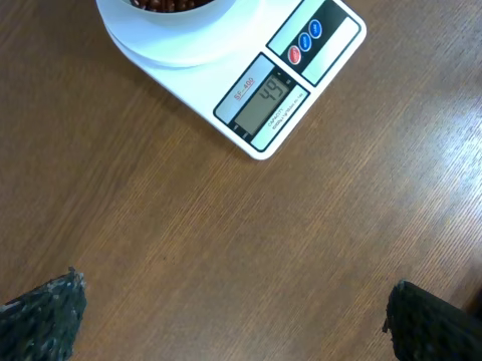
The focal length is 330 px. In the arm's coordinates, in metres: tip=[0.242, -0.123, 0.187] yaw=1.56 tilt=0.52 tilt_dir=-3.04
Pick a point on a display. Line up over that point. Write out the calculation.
Display: at (271, 93)
Where the gripper would land: (253, 233)
Error right in the picture ≈ 0.015 m
Error up in the picture ≈ 0.120 m
Picture right, in the arm's axes = (cos(yaw), sin(yaw)) = (cos(1.56), sin(1.56)) = (0.011, 1.000)
Picture up, in the arm's axes = (-sin(yaw), cos(yaw)) = (-1.000, 0.011)
Move = error right · picture right + error up · picture up = 0.015 · (0.011, 1.000) + 0.120 · (-1.000, 0.011) = (-0.120, 0.016) m
New position = tip + move = (0.242, -0.123) + (-0.120, 0.016) = (0.122, -0.107) m
Length of the move = √((-0.120)² + 0.016²) = 0.121 m
Lined up before the move (within 0.02 m)? 0.121 ≥ 0.02, so no
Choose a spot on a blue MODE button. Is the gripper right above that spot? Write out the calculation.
Blue MODE button: at (315, 29)
Where the gripper would land: (253, 233)
Error right in the picture ≈ 0.052 m
Error up in the picture ≈ 0.177 m
Picture right, in the arm's axes = (cos(yaw), sin(yaw)) = (cos(1.56), sin(1.56)) = (0.011, 1.000)
Picture up, in the arm's axes = (-sin(yaw), cos(yaw)) = (-1.000, 0.011)
Move = error right · picture right + error up · picture up = 0.052 · (0.011, 1.000) + 0.177 · (-1.000, 0.011) = (-0.176, 0.054) m
New position = tip + move = (0.242, -0.123) + (-0.176, 0.054) = (0.066, -0.069) m
Length of the move = √((-0.176)² + 0.054²) = 0.184 m
Lined up (within 0.02 m)? 0.184 ≥ 0.02, so no
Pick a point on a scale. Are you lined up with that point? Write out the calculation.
Scale: at (246, 56)
Where the gripper would land: (253, 233)
Error right in the picture ≈ -0.007 m
Error up in the picture ≈ 0.151 m
Picture right, in the arm's axes = (cos(yaw), sin(yaw)) = (cos(1.56), sin(1.56)) = (0.011, 1.000)
Picture up, in the arm's axes = (-sin(yaw), cos(yaw)) = (-1.000, 0.011)
Move = error right · picture right + error up · picture up = -0.007 · (0.011, 1.000) + 0.151 · (-1.000, 0.011) = (-0.151, -0.005) m
New position = tip + move = (0.242, -0.123) + (-0.151, -0.005) = (0.091, -0.128) m
Length of the move = √((-0.151)² + (-0.005)²) = 0.151 m
Lined up (within 0.02 m)? 0.151 ≥ 0.02, so no
